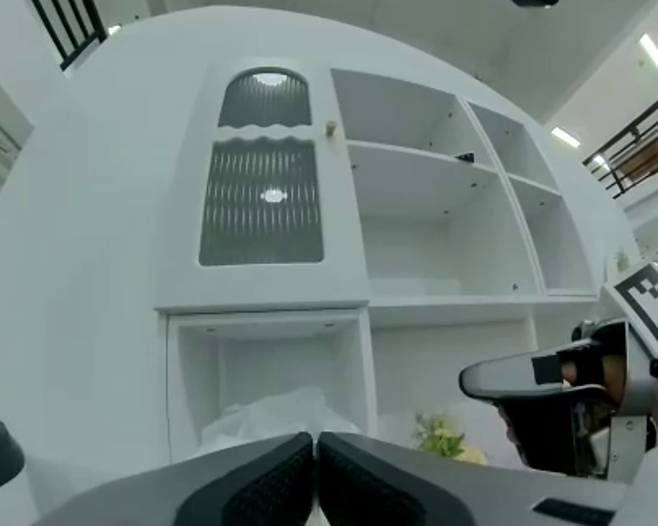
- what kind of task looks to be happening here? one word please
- tidying
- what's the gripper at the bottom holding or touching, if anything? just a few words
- nothing that i can see
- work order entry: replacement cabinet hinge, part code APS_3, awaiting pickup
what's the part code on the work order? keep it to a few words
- APS_3
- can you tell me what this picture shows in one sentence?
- a wide-angle view of a white cabinet with open compartments and a ribbed glass door, with dark gripper fingers at the bottom and another handheld device on the right.
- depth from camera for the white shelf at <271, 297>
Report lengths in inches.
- 12.3 inches
